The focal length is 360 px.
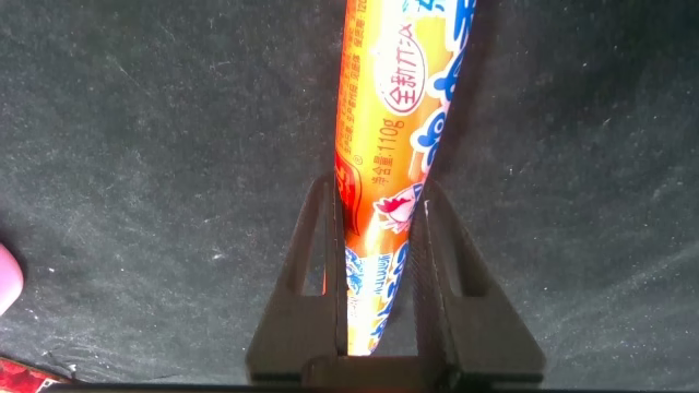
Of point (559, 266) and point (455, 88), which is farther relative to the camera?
point (559, 266)

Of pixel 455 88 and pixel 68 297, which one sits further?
pixel 68 297

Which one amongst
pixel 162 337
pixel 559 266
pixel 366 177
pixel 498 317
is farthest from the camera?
pixel 162 337

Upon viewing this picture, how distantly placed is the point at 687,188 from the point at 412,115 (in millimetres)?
101

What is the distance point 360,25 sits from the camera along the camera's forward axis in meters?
0.078

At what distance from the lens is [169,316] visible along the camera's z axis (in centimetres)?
18.9

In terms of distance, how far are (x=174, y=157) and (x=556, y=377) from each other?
0.231 m

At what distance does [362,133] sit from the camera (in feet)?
0.299

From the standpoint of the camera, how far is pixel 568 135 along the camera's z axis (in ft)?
0.344

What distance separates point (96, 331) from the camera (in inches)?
8.12

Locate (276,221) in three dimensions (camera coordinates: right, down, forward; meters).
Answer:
(-0.027, 0.008, 0.137)

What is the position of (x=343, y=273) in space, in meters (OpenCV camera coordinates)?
(-0.001, 0.019, 0.093)

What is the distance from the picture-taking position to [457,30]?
0.075m

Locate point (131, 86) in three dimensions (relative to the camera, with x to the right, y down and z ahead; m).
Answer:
(-0.064, -0.034, 0.105)

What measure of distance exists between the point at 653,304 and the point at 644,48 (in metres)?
0.122

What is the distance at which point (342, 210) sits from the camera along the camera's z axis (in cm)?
11.1

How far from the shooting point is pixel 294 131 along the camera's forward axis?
11.1 centimetres

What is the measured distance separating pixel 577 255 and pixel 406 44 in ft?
0.374

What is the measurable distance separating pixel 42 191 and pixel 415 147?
0.142m

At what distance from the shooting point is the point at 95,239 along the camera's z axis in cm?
15.2

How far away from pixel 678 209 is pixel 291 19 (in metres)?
0.140

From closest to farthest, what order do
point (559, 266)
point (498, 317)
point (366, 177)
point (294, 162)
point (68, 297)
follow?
point (498, 317) < point (366, 177) < point (294, 162) < point (559, 266) < point (68, 297)
